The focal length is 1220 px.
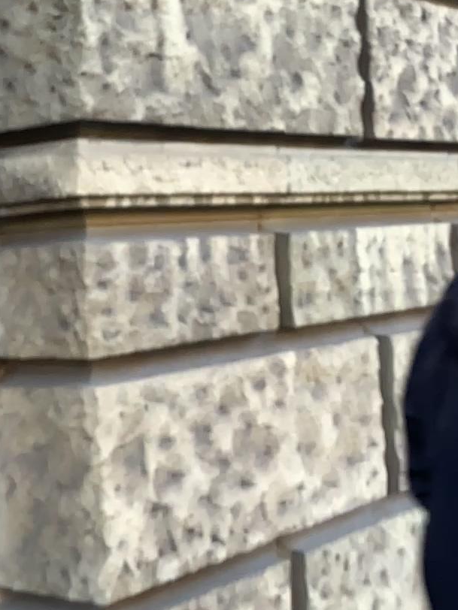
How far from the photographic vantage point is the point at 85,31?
103 inches

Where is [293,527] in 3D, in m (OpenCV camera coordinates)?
(0.17, 0.56, 3.18)

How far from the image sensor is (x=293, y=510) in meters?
3.17

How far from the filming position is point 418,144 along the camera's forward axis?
3.61 metres

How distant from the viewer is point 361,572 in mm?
3360

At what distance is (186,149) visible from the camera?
289 cm

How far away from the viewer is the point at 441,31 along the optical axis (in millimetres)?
3763

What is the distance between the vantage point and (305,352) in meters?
3.22

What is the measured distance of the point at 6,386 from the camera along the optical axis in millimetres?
2766

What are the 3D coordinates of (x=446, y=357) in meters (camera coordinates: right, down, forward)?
(0.35, 0.09, 1.94)

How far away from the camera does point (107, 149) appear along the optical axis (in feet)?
8.99

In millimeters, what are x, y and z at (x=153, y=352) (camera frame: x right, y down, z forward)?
(-177, 109, 2908)
